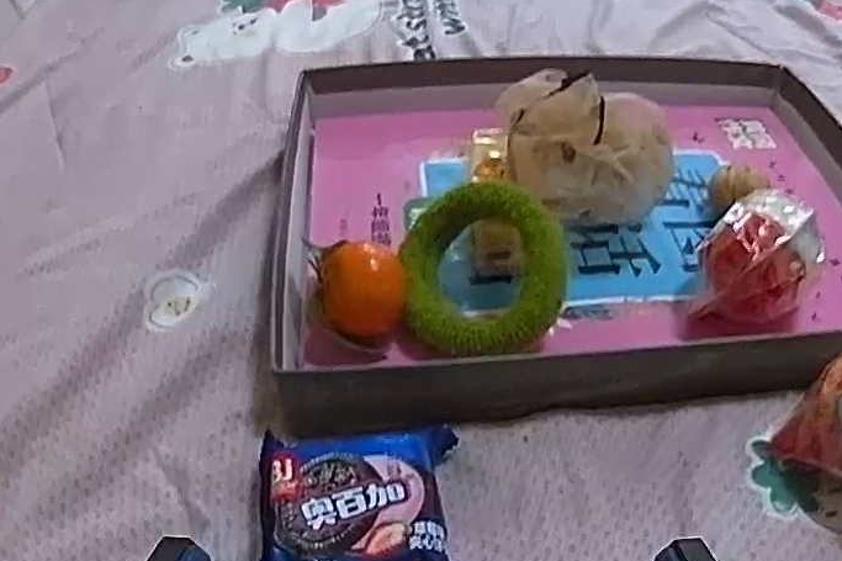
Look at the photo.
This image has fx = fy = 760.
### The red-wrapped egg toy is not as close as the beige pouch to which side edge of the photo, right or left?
left

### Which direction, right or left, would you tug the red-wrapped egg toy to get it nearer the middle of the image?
left

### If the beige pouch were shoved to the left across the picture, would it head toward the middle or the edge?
the middle

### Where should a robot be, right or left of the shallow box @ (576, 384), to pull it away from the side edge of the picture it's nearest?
left

